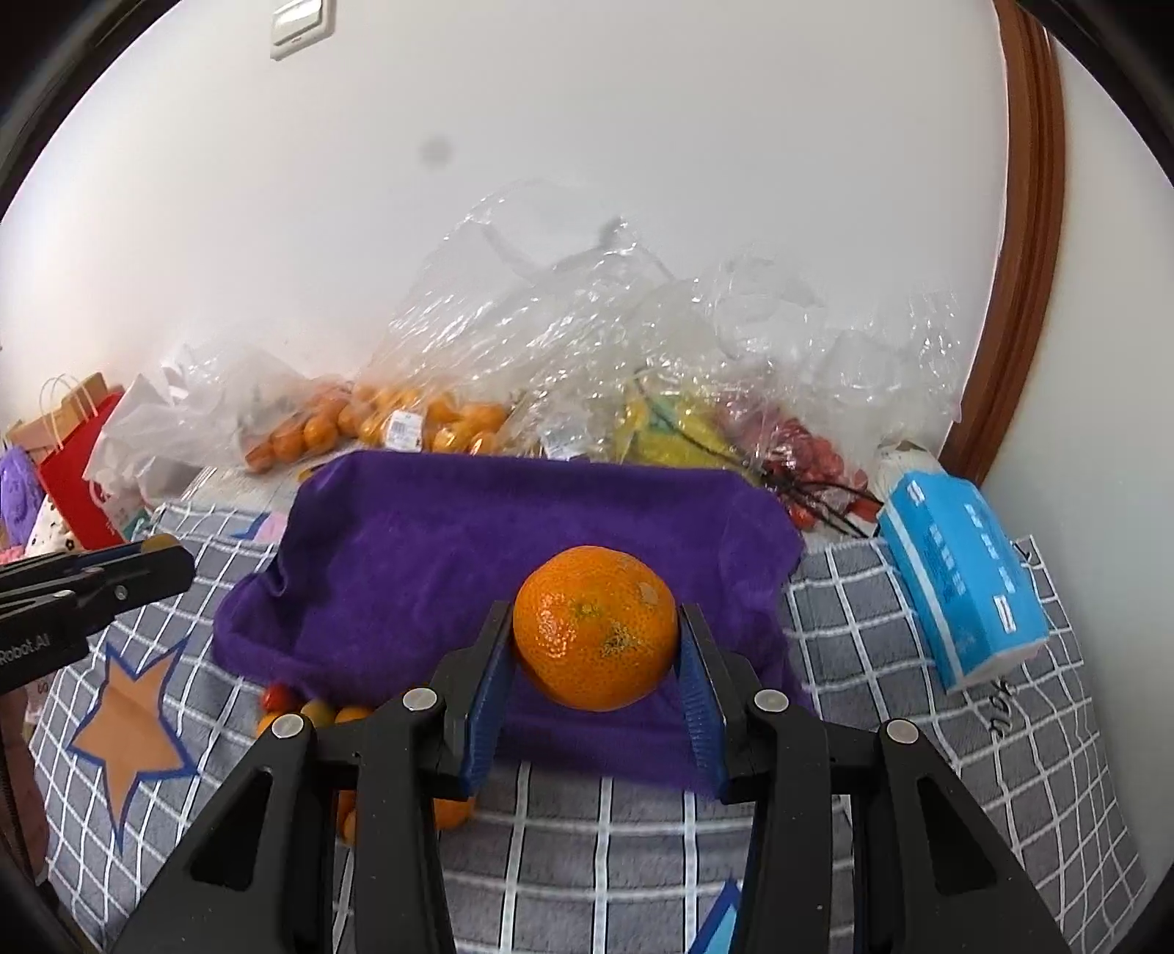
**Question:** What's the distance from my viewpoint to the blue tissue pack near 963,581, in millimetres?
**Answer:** Around 210 mm

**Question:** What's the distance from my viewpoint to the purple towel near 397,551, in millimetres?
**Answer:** Around 315 mm

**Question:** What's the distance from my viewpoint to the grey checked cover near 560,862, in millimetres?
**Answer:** Around 165 mm

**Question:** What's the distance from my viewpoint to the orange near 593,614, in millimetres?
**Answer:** Around 99 mm

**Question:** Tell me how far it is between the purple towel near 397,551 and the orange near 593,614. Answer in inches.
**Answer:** Around 10.3 in

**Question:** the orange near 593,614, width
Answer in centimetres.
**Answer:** Around 3.9 cm

